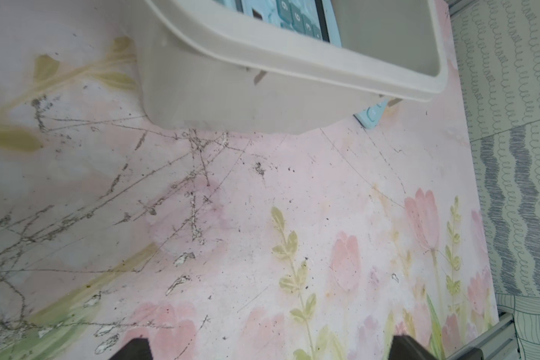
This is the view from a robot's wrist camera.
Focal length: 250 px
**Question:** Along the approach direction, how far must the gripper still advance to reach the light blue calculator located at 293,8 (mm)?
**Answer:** about 170 millimetres

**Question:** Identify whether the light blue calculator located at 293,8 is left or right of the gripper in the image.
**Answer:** right

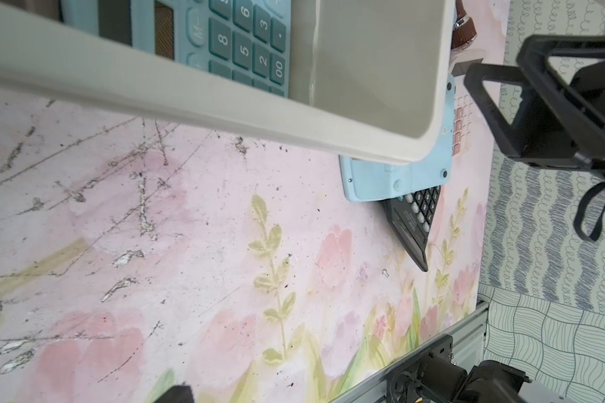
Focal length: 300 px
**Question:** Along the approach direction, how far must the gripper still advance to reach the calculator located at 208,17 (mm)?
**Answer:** about 143 millimetres

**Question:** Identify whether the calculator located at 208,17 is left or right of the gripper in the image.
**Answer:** left

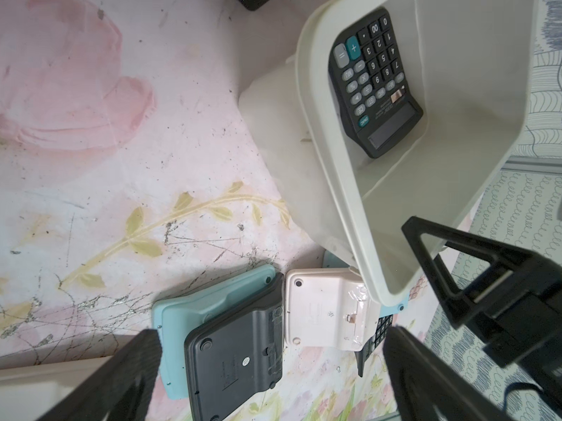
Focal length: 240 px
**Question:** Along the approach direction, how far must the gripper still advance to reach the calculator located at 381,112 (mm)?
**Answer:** about 270 millimetres

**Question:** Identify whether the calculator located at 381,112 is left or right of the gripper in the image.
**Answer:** right

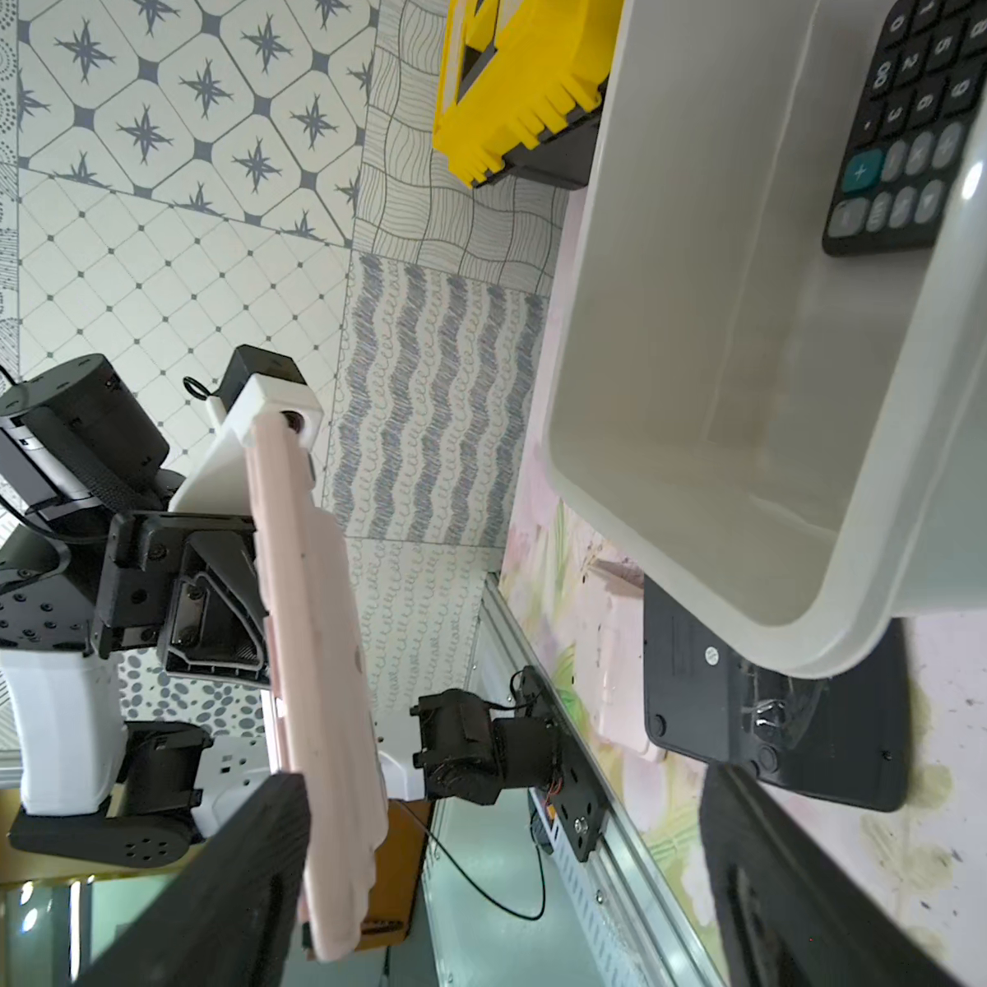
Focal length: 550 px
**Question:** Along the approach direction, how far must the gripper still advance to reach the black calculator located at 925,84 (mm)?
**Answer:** about 241 millimetres

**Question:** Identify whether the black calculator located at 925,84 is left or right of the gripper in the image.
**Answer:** right

